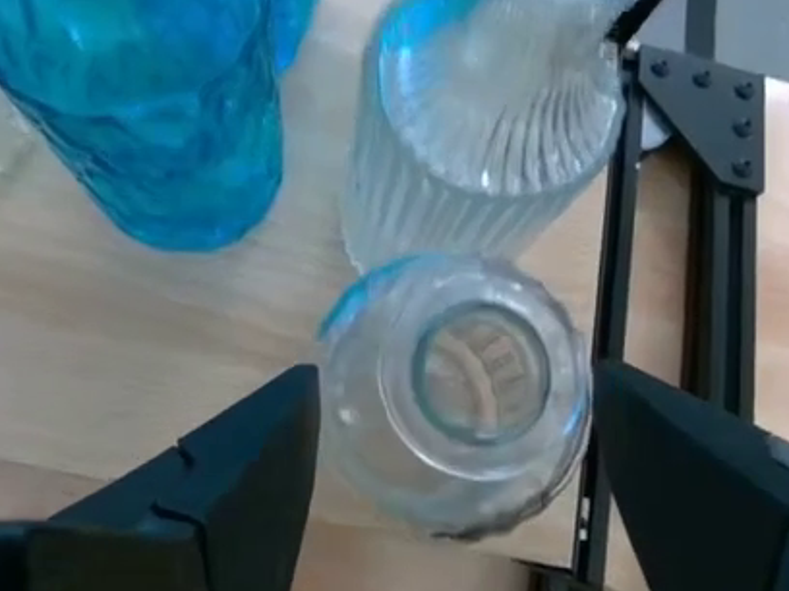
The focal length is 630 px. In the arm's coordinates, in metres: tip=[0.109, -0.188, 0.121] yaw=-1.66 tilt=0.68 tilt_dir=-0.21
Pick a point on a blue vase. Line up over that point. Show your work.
Blue vase: at (118, 24)
Spot straight below the gripper: (445, 401)
Gap right in the picture ≈ -0.070 m
Gap up in the picture ≈ 0.075 m
Picture right, in the arm's axes = (cos(yaw), sin(yaw)) = (cos(-1.66), sin(-1.66)) = (-0.089, -0.996)
Picture up, in the arm's axes = (-sin(yaw), cos(yaw)) = (0.996, -0.089)
Move = gap right × picture right + gap up × picture up = -0.070 × (-0.089, -0.996) + 0.075 × (0.996, -0.089) = (0.081, 0.063) m
Goal = tip + move = (0.109, -0.188) + (0.081, 0.063) = (0.190, -0.125) m
Length of the move = √(0.081² + 0.063²) = 0.103 m
Lined up before the move (within 0.02 m)? 0.103 ≥ 0.02, so no
